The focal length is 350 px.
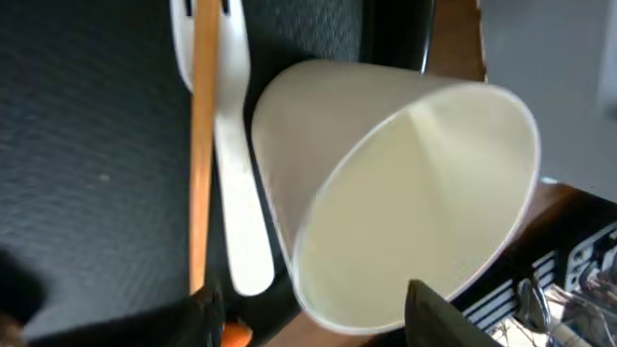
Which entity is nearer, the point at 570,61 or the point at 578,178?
the point at 570,61

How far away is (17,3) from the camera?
109 mm

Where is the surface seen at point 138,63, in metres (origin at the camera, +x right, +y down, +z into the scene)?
(-0.062, -0.040, 0.127)

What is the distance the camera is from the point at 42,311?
0.158 m

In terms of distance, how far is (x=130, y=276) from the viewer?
16.6cm

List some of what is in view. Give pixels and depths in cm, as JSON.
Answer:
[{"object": "wooden chopstick", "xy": [201, 143], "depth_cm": 13.5}, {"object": "cream cup", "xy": [403, 197], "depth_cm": 13.2}, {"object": "white spoon", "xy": [235, 143], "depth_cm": 14.5}]

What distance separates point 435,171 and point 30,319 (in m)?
0.186

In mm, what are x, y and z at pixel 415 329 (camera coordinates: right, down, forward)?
(26, 38, 85)

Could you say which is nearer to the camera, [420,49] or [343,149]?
[343,149]

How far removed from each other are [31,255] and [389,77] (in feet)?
0.514

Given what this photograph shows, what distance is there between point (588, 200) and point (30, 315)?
15.85 inches

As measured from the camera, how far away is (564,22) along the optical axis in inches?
5.32

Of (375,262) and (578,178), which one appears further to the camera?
(578,178)

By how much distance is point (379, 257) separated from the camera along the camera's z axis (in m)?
0.123

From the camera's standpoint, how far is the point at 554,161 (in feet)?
0.593

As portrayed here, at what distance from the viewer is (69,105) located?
12.6 centimetres

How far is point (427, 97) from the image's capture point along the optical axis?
79 millimetres

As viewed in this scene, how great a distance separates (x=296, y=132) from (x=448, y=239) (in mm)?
64
